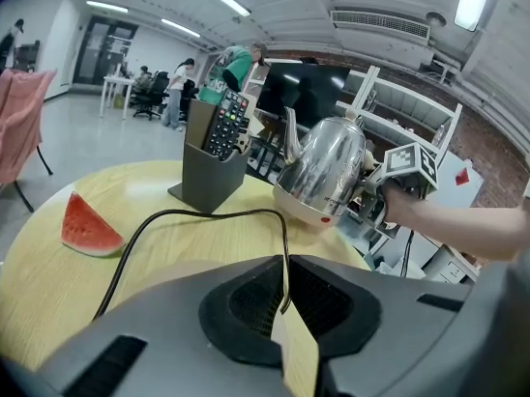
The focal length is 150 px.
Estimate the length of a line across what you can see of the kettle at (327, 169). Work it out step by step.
Actual size: about 13.7 cm
Edges: (287, 164), (361, 175)
Size in pixels = sqrt((361 - 287)^2 + (175 - 164)^2) = 75 px
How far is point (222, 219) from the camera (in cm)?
23.5
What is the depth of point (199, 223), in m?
0.20
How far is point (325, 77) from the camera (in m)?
1.29
